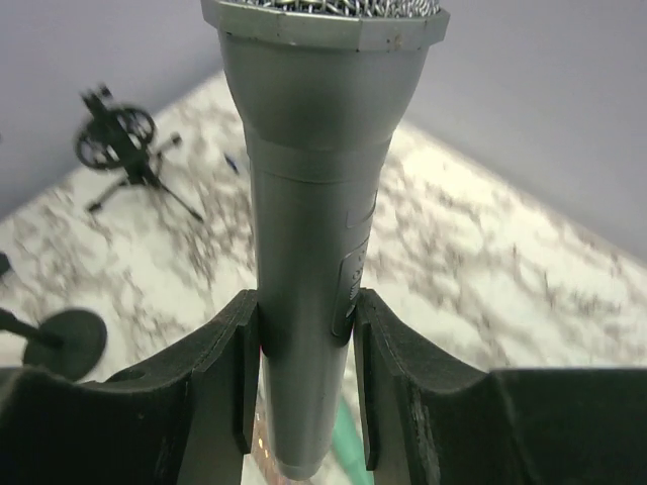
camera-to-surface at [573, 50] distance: 42 centimetres
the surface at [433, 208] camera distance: 60 centimetres
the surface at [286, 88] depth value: 7 centimetres
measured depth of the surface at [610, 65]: 40 centimetres
